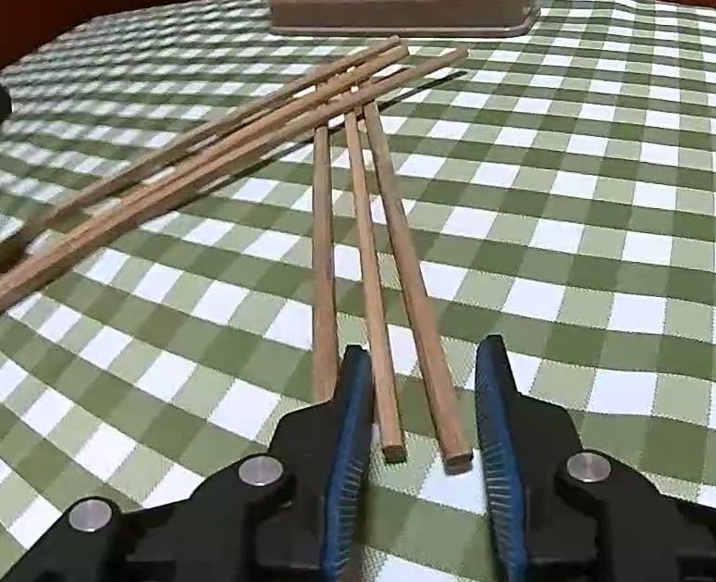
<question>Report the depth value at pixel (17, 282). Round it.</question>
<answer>19 cm</answer>
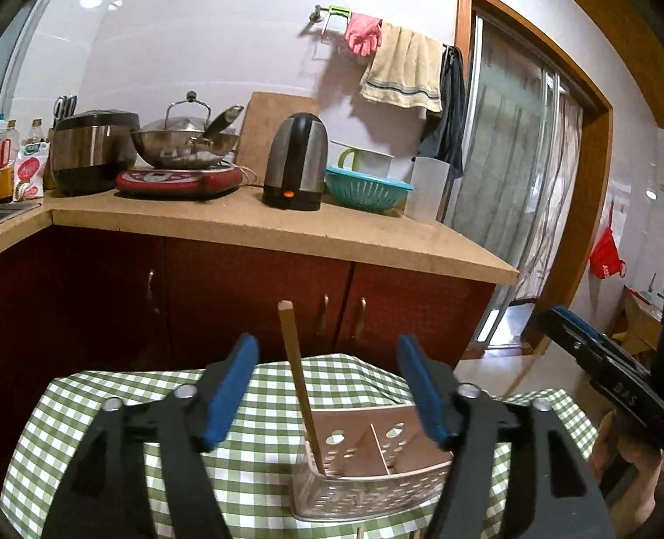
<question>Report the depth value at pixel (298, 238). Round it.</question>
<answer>45 cm</answer>
